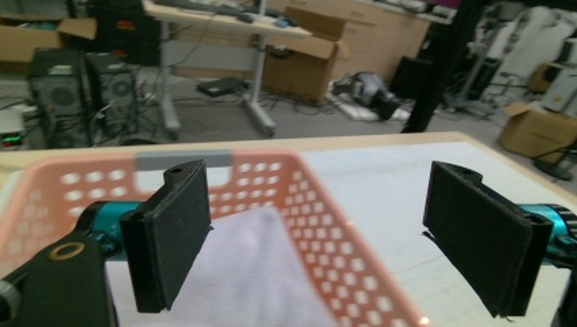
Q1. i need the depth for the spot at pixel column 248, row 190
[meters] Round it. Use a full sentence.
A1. By my estimate, the spot at pixel column 248, row 190 is 0.3 m from the camera.

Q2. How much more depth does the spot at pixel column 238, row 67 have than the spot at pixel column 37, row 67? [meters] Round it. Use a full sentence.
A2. The camera's distance to the spot at pixel column 238, row 67 is greater than its distance to the spot at pixel column 37, row 67 by 0.8 m.

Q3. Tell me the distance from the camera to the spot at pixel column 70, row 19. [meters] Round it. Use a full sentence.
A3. From the viewpoint of this photo, the spot at pixel column 70, row 19 is 2.2 m away.

